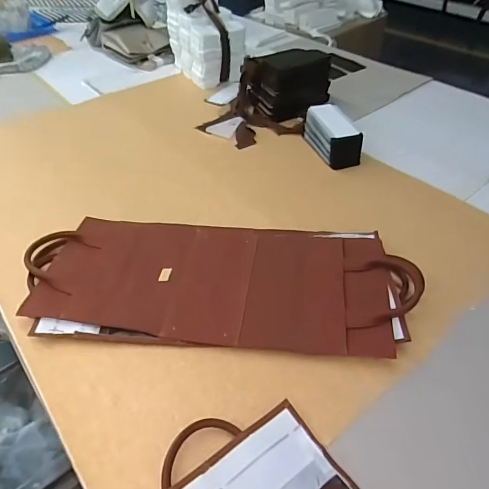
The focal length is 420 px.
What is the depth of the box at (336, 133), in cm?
97.3
